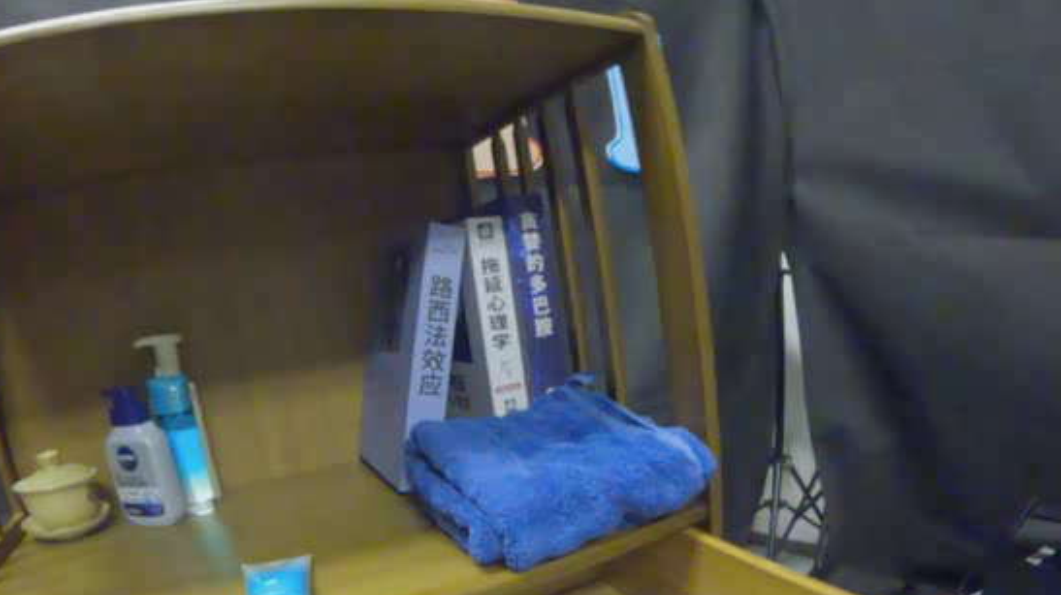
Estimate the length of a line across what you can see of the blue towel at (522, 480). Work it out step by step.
Physical span ~ 17.6 cm
Endpoints: (427, 509), (689, 432)
Apparent span = sqrt((689 - 427)**2 + (509 - 432)**2) = 273 px
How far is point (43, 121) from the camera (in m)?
0.32
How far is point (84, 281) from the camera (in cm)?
50.4
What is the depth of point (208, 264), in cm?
56.3
